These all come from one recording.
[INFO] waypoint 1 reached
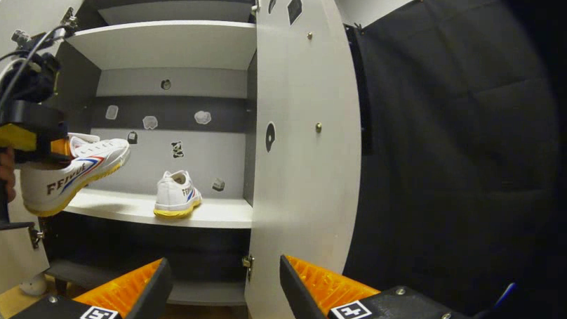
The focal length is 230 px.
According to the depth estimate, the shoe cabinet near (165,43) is 0.449 meters from the camera.
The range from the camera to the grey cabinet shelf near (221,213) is 0.424 meters.
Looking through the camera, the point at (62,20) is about 0.212 meters away.
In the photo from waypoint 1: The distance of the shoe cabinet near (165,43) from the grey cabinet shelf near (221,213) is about 0.497 meters.
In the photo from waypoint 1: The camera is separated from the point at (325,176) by 0.167 meters.
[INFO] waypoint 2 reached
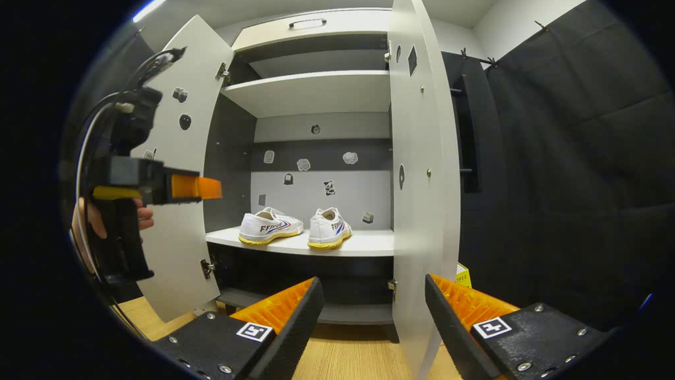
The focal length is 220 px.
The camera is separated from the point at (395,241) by 0.385 meters.
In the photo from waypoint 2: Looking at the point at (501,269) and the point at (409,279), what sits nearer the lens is the point at (409,279).
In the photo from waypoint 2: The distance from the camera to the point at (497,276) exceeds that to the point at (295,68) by 0.097 meters.
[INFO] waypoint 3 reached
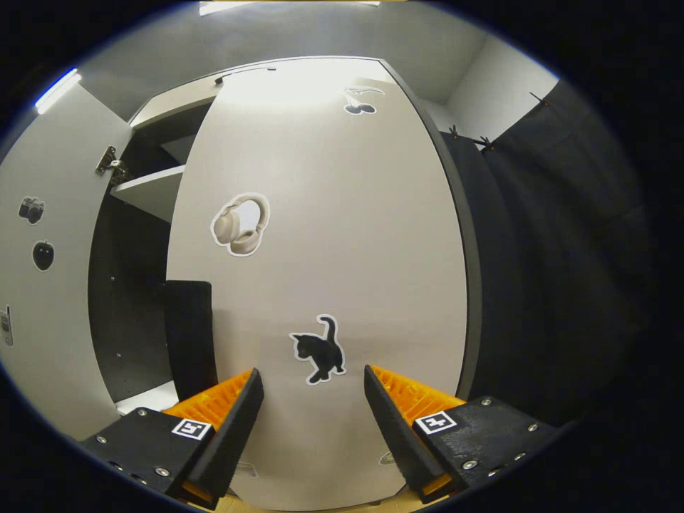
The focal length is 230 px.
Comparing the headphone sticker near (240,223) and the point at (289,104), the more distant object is the point at (289,104).
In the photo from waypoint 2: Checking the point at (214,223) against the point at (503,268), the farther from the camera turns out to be the point at (503,268).
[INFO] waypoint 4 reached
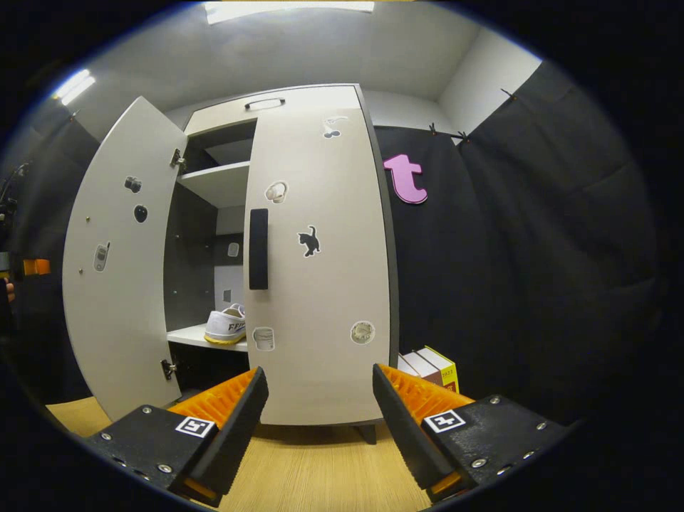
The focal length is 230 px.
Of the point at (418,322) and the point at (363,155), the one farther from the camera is the point at (418,322).
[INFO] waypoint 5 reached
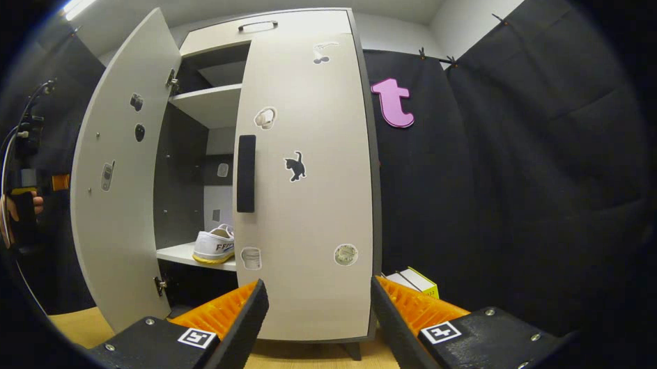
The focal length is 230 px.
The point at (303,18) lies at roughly 0.475 meters from the camera.
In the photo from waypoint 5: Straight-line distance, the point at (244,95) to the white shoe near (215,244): 0.370 meters.
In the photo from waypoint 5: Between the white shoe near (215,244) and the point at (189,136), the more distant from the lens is the point at (189,136).
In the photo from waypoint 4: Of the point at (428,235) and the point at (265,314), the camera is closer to the point at (265,314).
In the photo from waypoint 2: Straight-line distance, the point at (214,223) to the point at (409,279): 0.530 meters.
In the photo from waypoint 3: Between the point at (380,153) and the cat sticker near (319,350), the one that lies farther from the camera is the point at (380,153).
